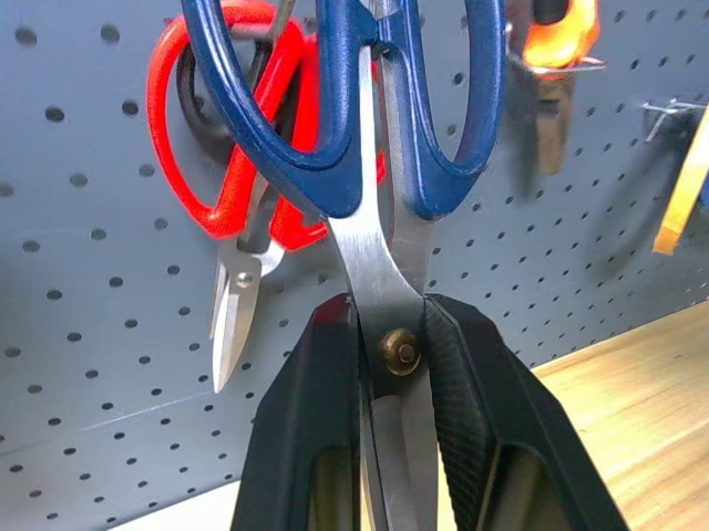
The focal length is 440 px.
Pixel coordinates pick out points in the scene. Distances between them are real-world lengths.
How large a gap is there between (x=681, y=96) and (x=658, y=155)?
0.04 meters

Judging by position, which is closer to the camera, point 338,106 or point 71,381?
point 338,106

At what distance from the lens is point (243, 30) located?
0.438 ft

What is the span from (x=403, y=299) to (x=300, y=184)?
0.108 feet

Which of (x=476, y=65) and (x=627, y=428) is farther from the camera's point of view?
(x=627, y=428)

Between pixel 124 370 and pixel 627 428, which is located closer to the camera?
pixel 124 370

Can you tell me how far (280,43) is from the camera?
138 mm

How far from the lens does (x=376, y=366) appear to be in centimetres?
9.3

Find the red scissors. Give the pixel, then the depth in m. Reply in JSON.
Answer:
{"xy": [238, 198], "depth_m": 0.164}

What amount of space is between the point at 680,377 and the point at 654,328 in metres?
0.06

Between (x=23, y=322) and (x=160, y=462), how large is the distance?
12.6cm

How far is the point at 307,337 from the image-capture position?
0.08m

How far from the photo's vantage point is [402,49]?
0.313 ft

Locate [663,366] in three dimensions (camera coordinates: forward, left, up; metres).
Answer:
(0.372, -0.265, -0.085)

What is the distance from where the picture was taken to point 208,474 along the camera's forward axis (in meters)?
0.29

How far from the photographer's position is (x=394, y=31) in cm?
9.5

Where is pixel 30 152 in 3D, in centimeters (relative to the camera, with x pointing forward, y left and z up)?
(15.4, 11.5, 4.2)

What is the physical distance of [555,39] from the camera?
0.605 feet
